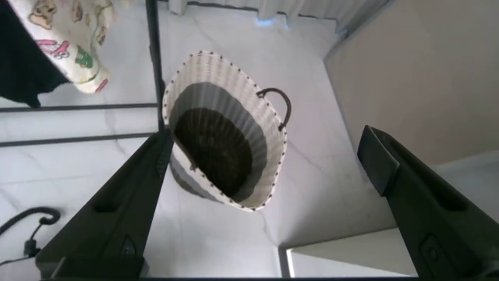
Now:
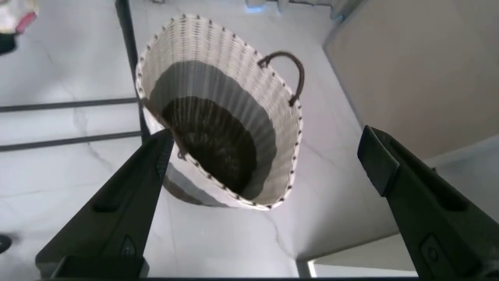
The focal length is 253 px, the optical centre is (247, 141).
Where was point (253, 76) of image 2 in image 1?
[253, 102]
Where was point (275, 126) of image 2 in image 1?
[267, 142]
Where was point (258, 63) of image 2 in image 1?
[257, 93]
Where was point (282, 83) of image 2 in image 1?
[274, 112]
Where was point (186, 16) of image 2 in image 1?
[202, 52]
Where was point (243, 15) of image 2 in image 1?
[254, 27]
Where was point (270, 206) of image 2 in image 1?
[254, 209]
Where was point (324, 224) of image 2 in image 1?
[306, 220]
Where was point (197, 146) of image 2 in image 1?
[204, 147]
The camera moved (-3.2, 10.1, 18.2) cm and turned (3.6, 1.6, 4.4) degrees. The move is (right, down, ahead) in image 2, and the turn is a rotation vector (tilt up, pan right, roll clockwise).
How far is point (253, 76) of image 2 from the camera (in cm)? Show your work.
Match in image 1: (253, 102)
Lens distortion: small
Without the rotation = (253, 102) rotated by (-3.6, -1.6, -4.4) degrees = (244, 118)
Shift in y = 118 - 76 = 42 px
Pixels from centre = 118 - 141 = -23 px
Depth = (focal length * move down - pixels from centre * move ahead) / shift = (253 * 10.1 - (-23) * 18.2) / 42 = (2555.3 - (-418.6)) / 42 = 2973.9 / 42 = 70.8 cm
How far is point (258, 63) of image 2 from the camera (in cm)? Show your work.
Match in image 1: (257, 93)
Lens distortion: small
Without the rotation = (257, 93) rotated by (-3.6, -1.6, -4.4) degrees = (247, 109)
Shift in y = 109 - 63 = 46 px
Pixels from centre = 109 - 141 = -32 px
Depth = (focal length * move down - pixels from centre * move ahead) / shift = (253 * 10.1 - (-32) * 18.2) / 46 = (2555.3 - (-582.4)) / 46 = 3137.7 / 46 = 68.2 cm
